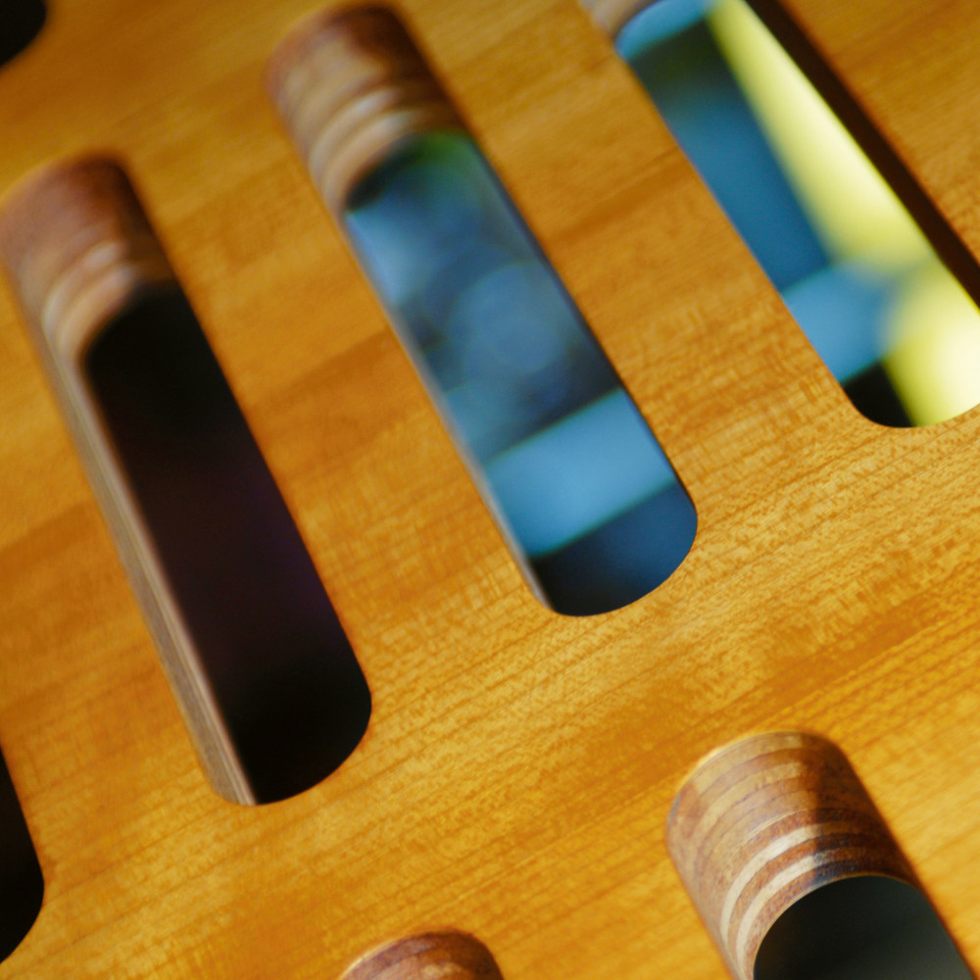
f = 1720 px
What distance separates the spot at pixel (443, 649) from the camera, in meters? Round it. 0.14
What distance separates the elongated oval cutout at pixel (481, 317) from the camera, in meters? Round it. 0.19
What distance separates the spot at pixel (814, 834) from the camera, in meters? Round it. 0.13
What distance separates the spot at pixel (315, 96) from the camera, in meters? Round it. 0.16
What distance separates the spot at pixel (723, 680) from the camera, in meters? Round it. 0.13
In the actual world, the elongated oval cutout at pixel (481, 317) is how far from the spot at pixel (315, 96), in meters? Round it. 0.03
